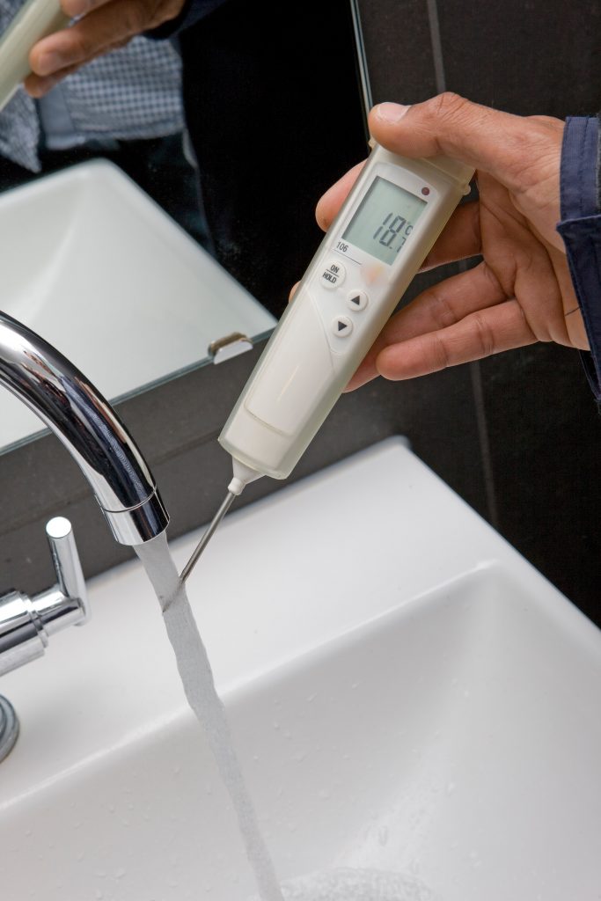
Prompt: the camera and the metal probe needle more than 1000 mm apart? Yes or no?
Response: no

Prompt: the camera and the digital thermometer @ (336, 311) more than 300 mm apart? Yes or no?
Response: yes

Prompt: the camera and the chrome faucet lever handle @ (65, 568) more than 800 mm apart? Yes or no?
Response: no

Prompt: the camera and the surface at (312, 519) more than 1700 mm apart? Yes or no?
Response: no

